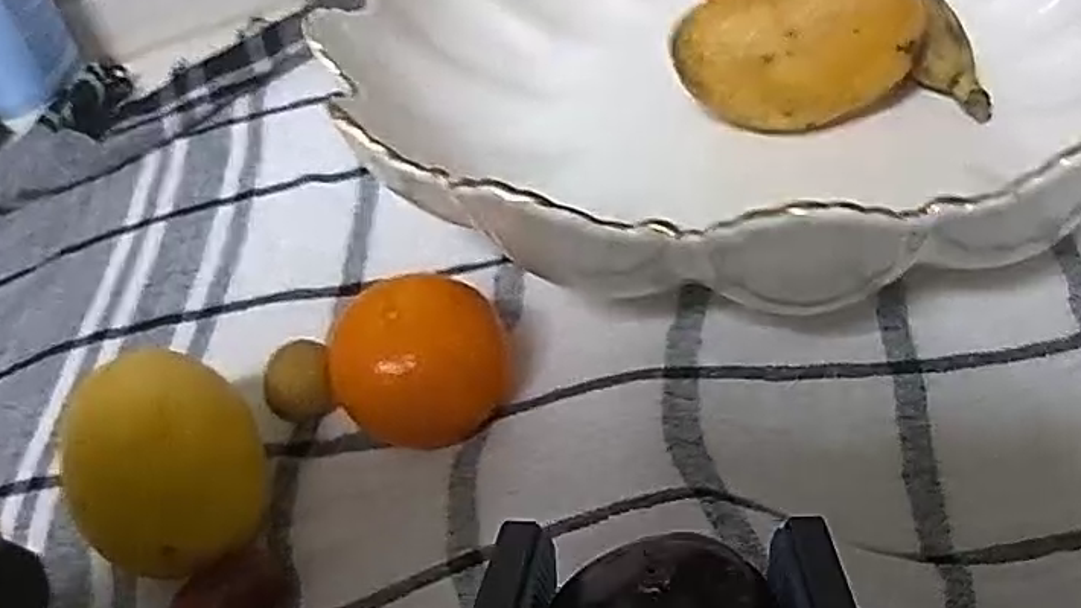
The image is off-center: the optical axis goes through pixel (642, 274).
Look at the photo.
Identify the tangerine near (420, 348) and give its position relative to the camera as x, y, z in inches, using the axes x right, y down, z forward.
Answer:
(-2.2, 0.5, 8.6)
